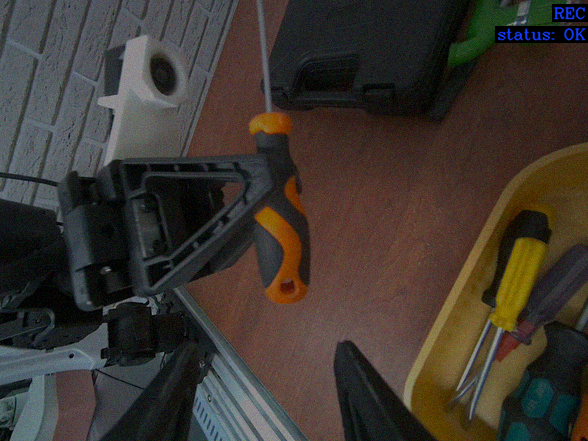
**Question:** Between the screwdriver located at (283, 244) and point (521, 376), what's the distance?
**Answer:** 10 inches

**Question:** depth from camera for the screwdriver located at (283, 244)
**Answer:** 4 inches

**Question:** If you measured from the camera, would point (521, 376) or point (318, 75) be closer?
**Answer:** point (521, 376)

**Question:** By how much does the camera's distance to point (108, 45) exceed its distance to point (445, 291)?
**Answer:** 10 inches

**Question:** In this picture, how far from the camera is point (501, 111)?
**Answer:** 10 inches

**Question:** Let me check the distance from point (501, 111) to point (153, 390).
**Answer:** 13 inches

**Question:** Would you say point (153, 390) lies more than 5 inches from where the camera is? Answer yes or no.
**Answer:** no

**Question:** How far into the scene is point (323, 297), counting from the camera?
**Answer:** 13 inches

